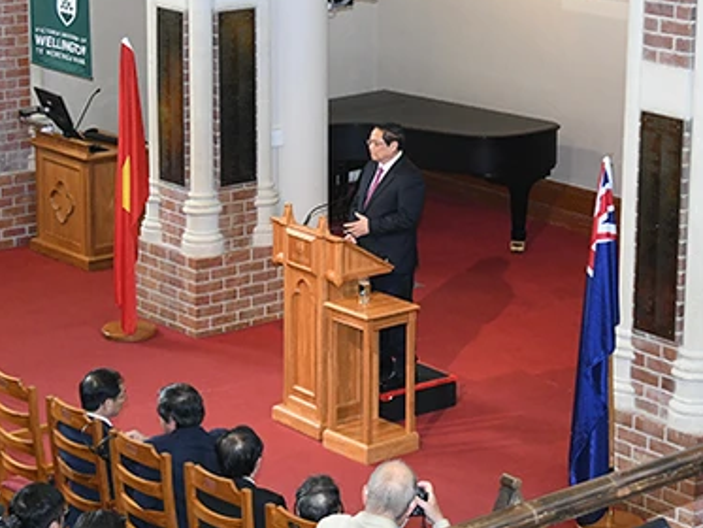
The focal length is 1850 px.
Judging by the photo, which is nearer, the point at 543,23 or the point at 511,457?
the point at 511,457

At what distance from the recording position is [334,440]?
9822 mm

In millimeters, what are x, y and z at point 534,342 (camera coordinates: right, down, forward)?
(1135, 485, 11599)

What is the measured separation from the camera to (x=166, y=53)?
1154 cm

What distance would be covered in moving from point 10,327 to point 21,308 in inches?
16.5

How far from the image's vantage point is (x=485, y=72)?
14.8 m

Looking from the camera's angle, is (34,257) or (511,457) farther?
(34,257)

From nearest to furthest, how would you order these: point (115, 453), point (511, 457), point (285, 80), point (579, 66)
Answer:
point (115, 453)
point (511, 457)
point (285, 80)
point (579, 66)

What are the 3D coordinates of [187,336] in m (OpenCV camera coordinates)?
(-1.03, 0.46, 11.65)

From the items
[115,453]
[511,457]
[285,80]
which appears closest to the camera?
[115,453]

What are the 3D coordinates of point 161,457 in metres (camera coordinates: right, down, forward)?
(-0.78, 0.79, 7.54)

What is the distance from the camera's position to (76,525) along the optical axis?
21.6 ft

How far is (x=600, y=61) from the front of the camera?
13.8 metres

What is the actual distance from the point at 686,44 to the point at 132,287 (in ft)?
13.9

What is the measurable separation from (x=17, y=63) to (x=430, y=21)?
141 inches

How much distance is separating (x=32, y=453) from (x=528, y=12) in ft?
22.9

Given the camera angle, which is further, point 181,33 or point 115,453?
point 181,33

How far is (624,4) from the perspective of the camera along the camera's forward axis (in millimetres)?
13500

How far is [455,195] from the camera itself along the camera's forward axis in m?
15.1

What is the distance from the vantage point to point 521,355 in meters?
11.3

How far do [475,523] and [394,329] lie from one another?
4.97 metres

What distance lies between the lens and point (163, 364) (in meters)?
11.1

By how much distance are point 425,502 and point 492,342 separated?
4730 millimetres
